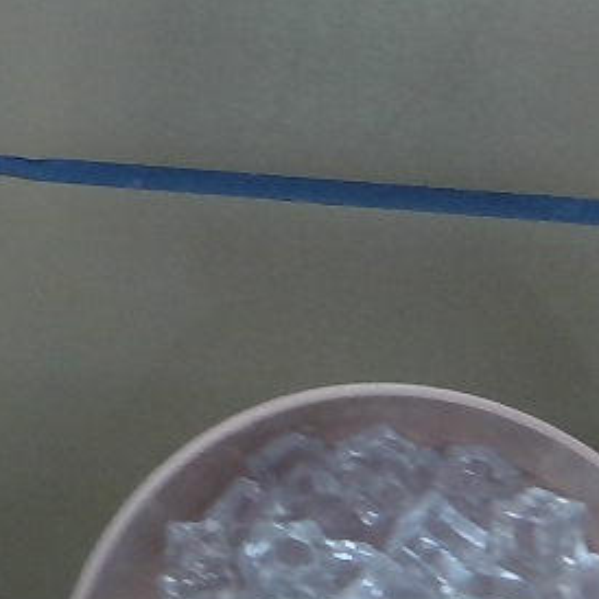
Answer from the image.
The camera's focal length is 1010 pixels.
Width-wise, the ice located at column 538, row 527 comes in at 2.8cm.
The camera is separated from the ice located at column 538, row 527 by 32.8cm.
